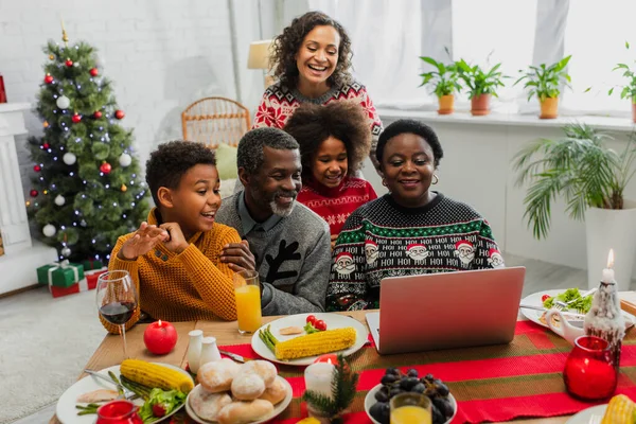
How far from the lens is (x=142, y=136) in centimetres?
484

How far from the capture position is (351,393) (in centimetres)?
108

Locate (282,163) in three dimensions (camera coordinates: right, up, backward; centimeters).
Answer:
(-10, 14, -182)

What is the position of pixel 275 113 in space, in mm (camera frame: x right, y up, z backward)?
(-183, 418, -2648)

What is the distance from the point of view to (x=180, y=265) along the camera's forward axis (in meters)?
1.69

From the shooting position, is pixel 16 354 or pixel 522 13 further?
pixel 522 13

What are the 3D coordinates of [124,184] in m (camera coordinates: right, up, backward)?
(-1.26, 0.18, -4.06)

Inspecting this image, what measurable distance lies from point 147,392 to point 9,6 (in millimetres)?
3678

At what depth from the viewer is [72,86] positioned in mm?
3822

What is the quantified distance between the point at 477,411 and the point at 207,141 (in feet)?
14.1

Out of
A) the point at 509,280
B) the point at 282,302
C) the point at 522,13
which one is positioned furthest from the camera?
the point at 522,13

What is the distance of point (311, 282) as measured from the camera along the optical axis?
1.83 metres

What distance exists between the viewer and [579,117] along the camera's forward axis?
373cm

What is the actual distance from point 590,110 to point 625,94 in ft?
1.03

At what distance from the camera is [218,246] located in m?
1.72

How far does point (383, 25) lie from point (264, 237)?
3.17 meters

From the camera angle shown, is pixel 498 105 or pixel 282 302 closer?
pixel 282 302

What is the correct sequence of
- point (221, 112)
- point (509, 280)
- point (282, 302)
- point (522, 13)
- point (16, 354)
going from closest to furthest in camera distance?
point (509, 280) → point (282, 302) → point (16, 354) → point (522, 13) → point (221, 112)

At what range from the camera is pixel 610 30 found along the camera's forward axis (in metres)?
3.51

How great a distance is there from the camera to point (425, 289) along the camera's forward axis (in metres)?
1.25

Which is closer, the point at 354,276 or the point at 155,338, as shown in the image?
the point at 155,338

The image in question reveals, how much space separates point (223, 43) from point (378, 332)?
4361mm

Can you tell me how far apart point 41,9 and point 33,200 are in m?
1.30
